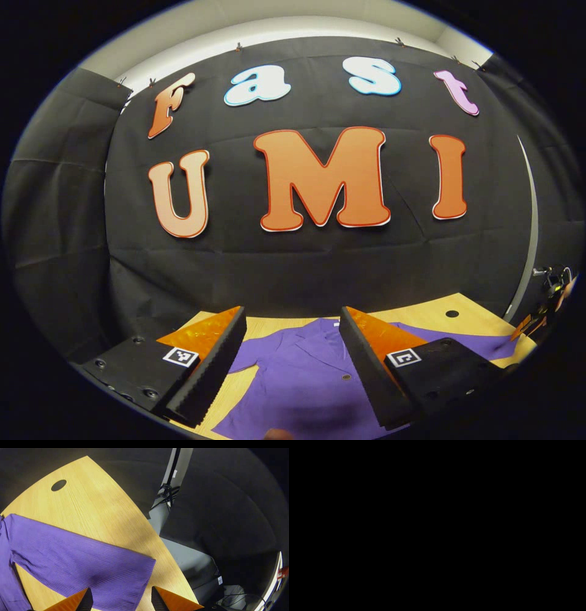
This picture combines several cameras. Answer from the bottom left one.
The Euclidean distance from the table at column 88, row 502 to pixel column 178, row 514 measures 67.7 cm.
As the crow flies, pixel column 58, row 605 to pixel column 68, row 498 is 26.7 cm.
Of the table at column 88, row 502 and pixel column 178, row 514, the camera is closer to the table at column 88, row 502.
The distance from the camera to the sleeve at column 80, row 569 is 16.8 cm.
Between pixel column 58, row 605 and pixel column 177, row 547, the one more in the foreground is pixel column 58, row 605.
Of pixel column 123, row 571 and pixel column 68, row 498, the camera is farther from pixel column 68, row 498.
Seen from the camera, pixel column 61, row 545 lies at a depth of 18.3 cm.
